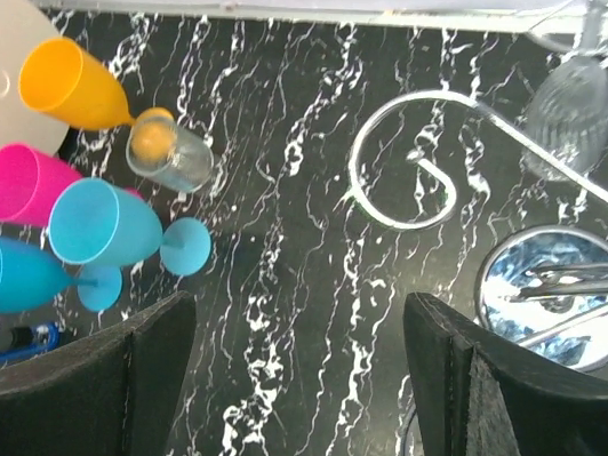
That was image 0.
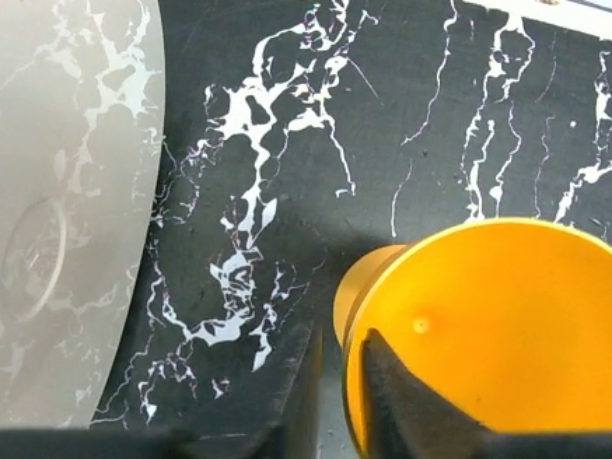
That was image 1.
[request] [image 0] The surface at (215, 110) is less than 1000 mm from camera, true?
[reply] Yep.
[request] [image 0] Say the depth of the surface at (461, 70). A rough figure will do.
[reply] 504 mm.
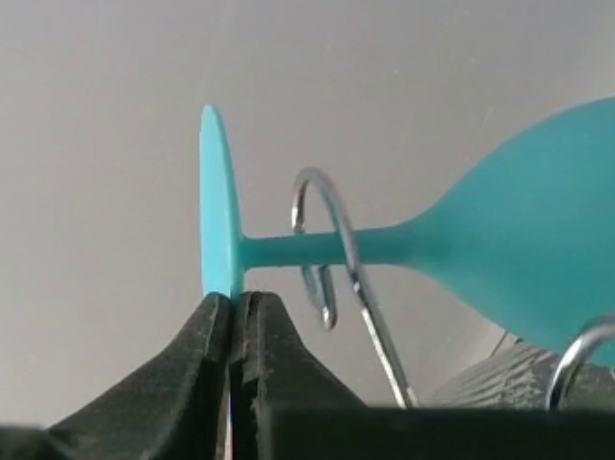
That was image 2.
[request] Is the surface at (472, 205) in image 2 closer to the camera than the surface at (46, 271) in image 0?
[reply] Yep.
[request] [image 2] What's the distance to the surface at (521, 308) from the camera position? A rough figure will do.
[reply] 183 mm.
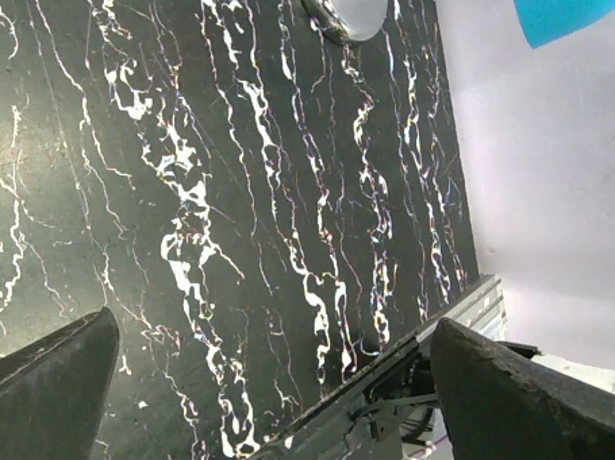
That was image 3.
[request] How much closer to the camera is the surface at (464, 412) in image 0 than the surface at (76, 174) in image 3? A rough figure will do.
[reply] 274 mm.
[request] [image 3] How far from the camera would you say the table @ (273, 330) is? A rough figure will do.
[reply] 500 mm.
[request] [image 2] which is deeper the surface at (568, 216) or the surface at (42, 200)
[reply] The surface at (42, 200).
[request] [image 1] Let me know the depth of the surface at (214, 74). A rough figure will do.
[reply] 306 mm.
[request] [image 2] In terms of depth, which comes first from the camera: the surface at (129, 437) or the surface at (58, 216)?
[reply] The surface at (129, 437).
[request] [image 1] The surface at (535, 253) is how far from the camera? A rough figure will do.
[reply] 147 mm.
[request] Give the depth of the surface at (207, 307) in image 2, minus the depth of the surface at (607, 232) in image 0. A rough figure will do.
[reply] -292 mm.
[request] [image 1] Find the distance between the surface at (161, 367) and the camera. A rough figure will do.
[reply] 292 mm.
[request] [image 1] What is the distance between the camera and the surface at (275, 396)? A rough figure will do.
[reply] 95 mm.
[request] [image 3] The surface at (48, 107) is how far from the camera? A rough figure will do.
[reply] 352 mm.
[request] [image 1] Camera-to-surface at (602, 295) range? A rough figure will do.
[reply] 142 mm.
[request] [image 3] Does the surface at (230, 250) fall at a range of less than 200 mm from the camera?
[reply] Nope.
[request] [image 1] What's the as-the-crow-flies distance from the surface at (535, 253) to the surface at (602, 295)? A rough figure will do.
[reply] 21 mm.
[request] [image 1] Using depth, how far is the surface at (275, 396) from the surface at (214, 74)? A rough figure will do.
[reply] 243 mm.
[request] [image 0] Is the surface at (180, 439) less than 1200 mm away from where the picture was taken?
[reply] Yep.
